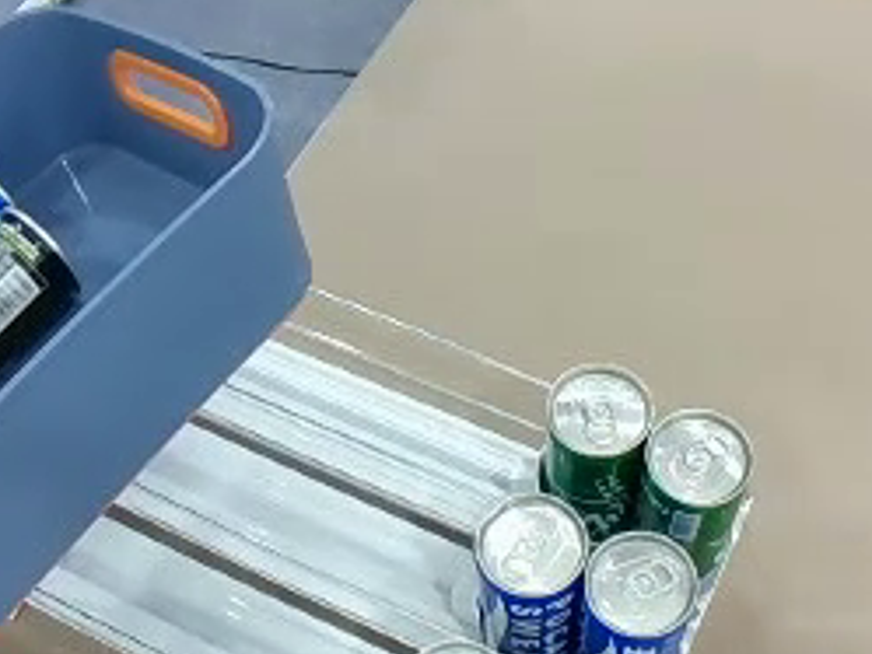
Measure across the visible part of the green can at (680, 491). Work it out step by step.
Physical size ≈ 4.8 cm
Endpoints: (644, 486), (744, 500)
Apparent size = √((744 − 644)² + (500 − 486)²) = 101 px
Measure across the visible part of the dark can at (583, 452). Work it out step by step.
Physical size ≈ 4.5 cm
Endpoints: (548, 450), (642, 457)
Apparent size = √((642 − 548)² + (457 − 450)²) = 94 px
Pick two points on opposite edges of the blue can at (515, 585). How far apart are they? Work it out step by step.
Physical size ≈ 4.4 cm
Endpoints: (481, 585), (579, 585)
Apparent size = 579 − 481 = 98 px
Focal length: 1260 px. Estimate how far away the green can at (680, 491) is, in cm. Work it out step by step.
Depth = focal length × physical size ÷ apparent size = 1260 × 4.8 ÷ 101 = 59.9 cm
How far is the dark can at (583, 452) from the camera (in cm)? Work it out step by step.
Depth = focal length × physical size ÷ apparent size = 1260 × 4.5 ÷ 94 = 60.3 cm
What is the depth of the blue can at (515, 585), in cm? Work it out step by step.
Depth = focal length × physical size ÷ apparent size = 1260 × 4.4 ÷ 98 = 56.6 cm
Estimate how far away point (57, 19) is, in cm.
54.4
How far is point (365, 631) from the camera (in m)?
0.701
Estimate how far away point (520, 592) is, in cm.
56.1
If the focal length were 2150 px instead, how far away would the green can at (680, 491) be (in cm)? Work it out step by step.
Depth = focal length × physical size ÷ apparent size = 2150 × 4.8 ÷ 101 = 102.2 cm
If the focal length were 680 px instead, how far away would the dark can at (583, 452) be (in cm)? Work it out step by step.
Depth = focal length × physical size ÷ apparent size = 680 × 4.5 ÷ 94 = 32.6 cm
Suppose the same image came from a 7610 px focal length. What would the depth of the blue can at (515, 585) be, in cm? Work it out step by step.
Depth = focal length × physical size ÷ apparent size = 7610 × 4.4 ÷ 98 = 341.7 cm
